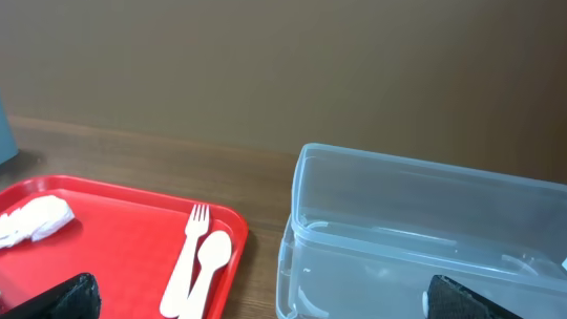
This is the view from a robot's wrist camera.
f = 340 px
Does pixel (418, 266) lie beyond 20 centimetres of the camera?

Yes.

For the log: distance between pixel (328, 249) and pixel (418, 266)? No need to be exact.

7 centimetres.

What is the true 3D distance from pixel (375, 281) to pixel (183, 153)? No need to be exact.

40 centimetres.

